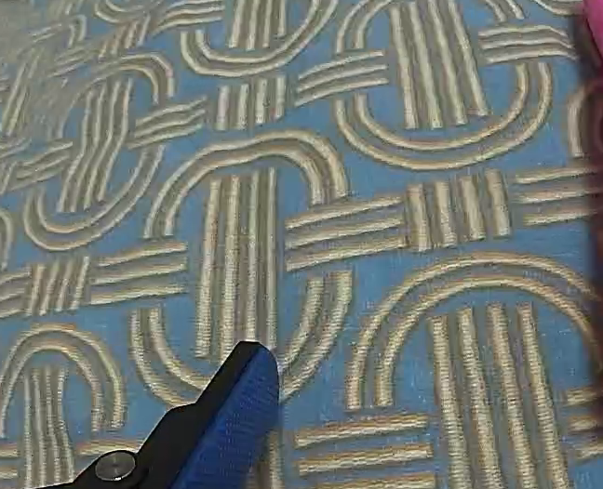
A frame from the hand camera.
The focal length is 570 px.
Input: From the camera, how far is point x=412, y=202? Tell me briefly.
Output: Measured from the camera, point x=412, y=202 is 5.9 inches away.
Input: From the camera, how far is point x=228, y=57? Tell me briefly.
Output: Measured from the camera, point x=228, y=57 is 8.2 inches away.
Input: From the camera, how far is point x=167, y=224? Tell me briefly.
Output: Measured from the camera, point x=167, y=224 is 6.9 inches away.
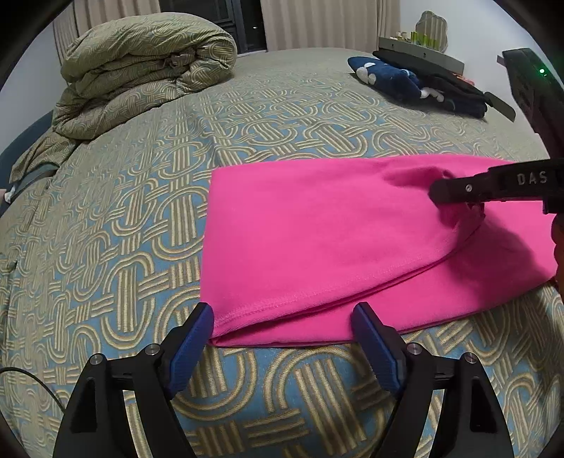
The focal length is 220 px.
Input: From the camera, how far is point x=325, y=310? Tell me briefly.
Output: Measured from the camera, point x=325, y=310 is 4.7 inches away.
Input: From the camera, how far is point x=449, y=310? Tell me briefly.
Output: Measured from the camera, point x=449, y=310 is 4.2 inches away.
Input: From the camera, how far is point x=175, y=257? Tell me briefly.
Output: Measured from the camera, point x=175, y=257 is 6.4 inches away.
